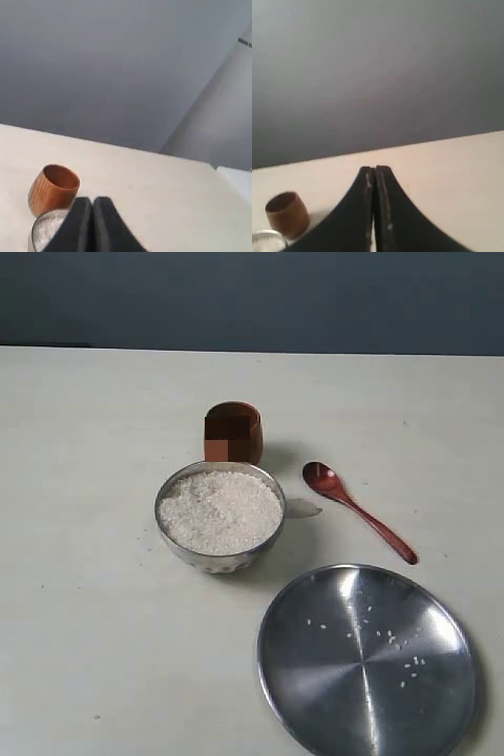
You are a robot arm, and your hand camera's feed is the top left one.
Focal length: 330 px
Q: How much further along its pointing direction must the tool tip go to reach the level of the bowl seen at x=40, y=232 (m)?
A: 0.283 meters more.
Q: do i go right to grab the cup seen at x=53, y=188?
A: No
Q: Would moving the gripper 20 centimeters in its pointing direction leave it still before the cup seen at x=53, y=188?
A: Yes
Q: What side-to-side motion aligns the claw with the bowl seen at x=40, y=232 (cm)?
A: It comes to 6.7 centimeters to the left.
